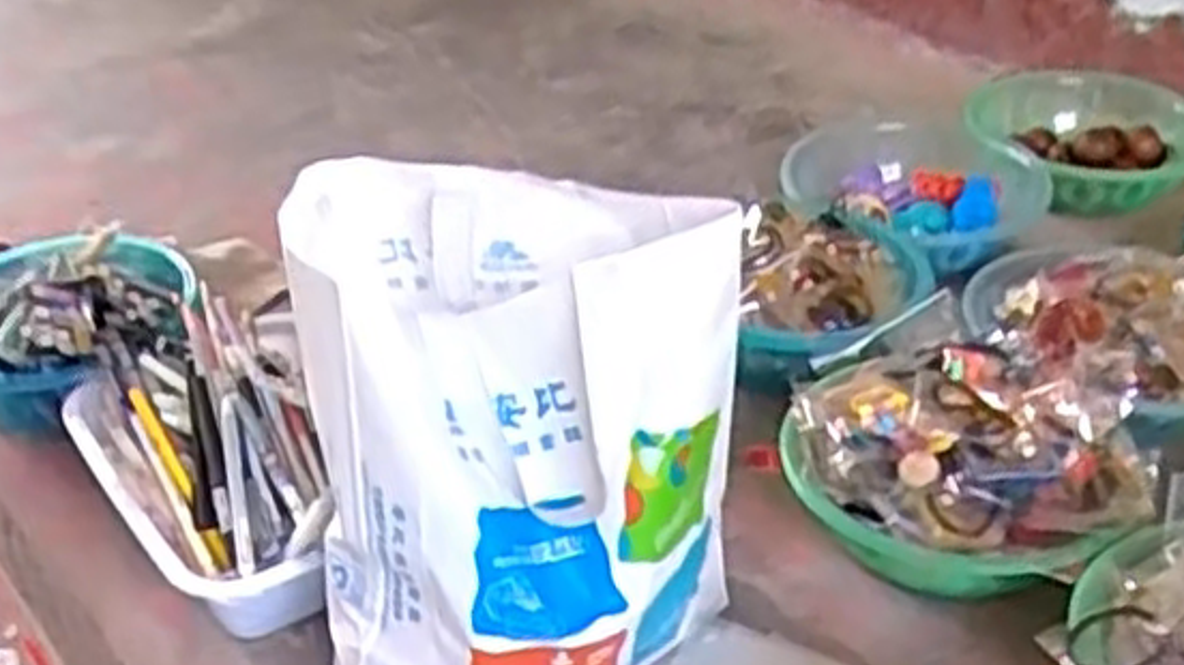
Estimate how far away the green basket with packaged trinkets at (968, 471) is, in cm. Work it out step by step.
Edge pixels: (794, 394), (1106, 547)
Real size: about 23.5 cm
Size in the image = sqrt((1106 - 794)^2 + (547 - 394)^2) = 347 px
Focal length: about 1380 px
Distance = focal length * real size / size in the image = 1380 * 23.5 / 347 = 93.5 cm
